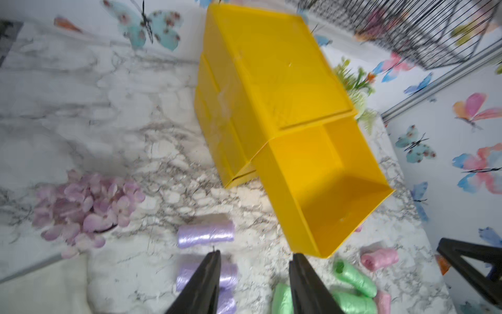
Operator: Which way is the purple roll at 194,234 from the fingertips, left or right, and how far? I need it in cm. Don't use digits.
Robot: ten centimetres left
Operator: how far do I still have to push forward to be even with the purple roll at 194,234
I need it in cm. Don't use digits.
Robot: sixteen centimetres
